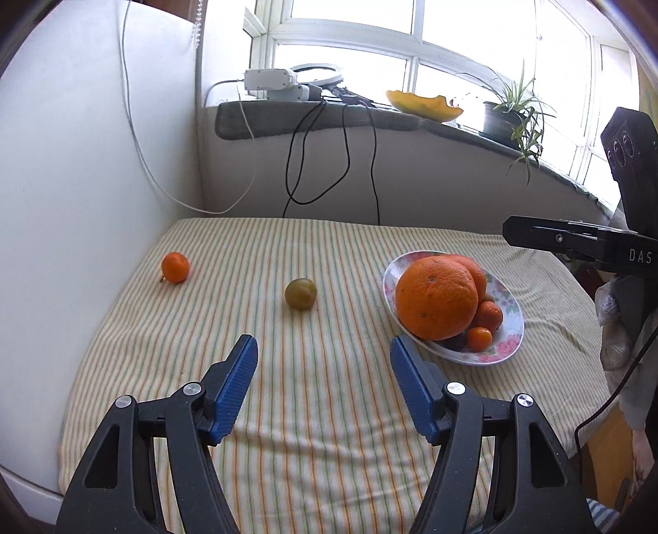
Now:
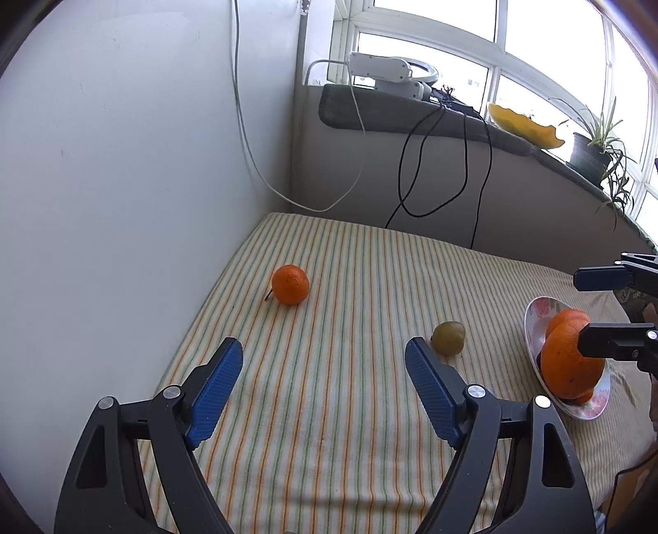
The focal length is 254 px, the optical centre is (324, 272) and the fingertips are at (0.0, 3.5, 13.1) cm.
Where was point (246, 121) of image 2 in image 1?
[143, 147]
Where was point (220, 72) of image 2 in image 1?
[116, 116]
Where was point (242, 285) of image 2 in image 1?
[146, 276]
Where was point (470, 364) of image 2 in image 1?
[326, 316]
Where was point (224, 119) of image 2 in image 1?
[122, 150]
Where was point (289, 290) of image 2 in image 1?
[173, 270]
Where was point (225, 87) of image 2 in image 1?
[121, 125]
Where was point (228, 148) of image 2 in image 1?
[129, 173]
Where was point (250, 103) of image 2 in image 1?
[147, 132]
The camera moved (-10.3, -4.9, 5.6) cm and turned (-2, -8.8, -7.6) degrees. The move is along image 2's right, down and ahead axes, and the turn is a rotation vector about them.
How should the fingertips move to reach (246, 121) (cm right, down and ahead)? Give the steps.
In image 1: (143, 147)
Lens distortion: too large to triangulate
Estimated depth ≈ 23.6 cm
Right of the camera ≈ -8.7 cm
Down from the camera ≈ -16.8 cm
Offset = (right, down, depth) − fingertips = (-8.7, -16.8, 23.6) − (0.0, 3.5, 13.1) = (-8.7, -20.3, 10.5) cm
Would the fingertips close on that exact spot? no
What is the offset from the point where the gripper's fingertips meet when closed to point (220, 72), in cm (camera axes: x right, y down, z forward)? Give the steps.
In image 1: (116, 116)
Lens distortion: too large to triangulate
Estimated depth ≈ 15.7 cm
Right of the camera ≈ -9.1 cm
Down from the camera ≈ -17.7 cm
Offset = (right, down, depth) − fingertips = (-9.1, -17.7, 15.7) − (0.0, 3.5, 13.1) = (-9.1, -21.2, 2.6) cm
Would the fingertips close on that exact spot? no
